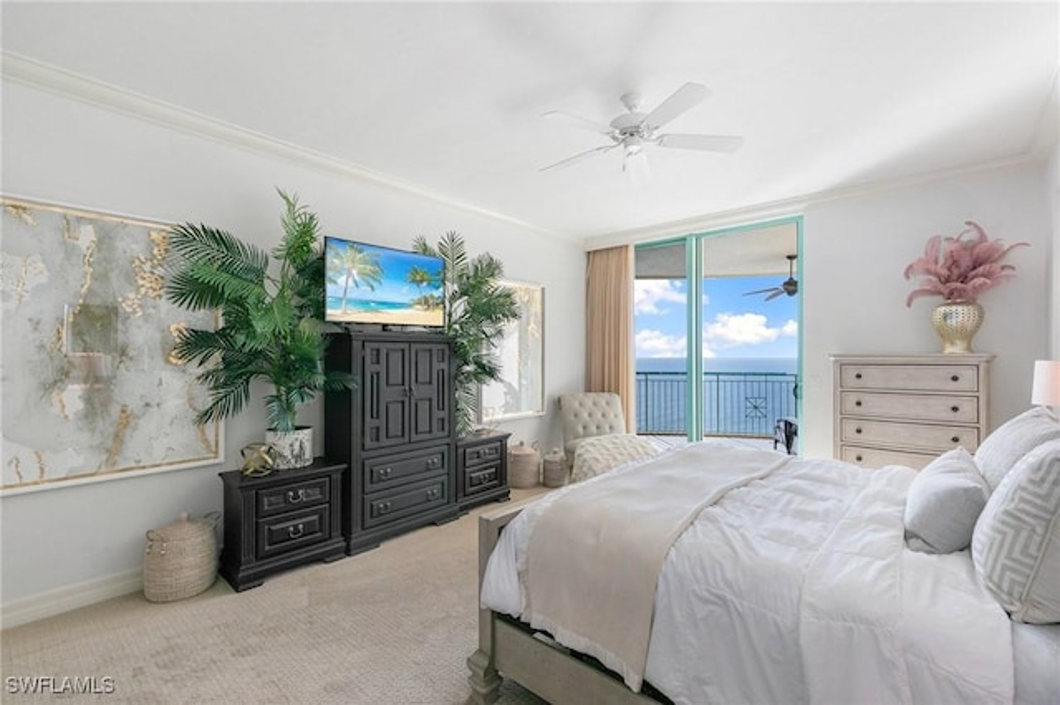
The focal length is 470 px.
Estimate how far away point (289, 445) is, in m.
3.057
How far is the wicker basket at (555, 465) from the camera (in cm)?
486.7
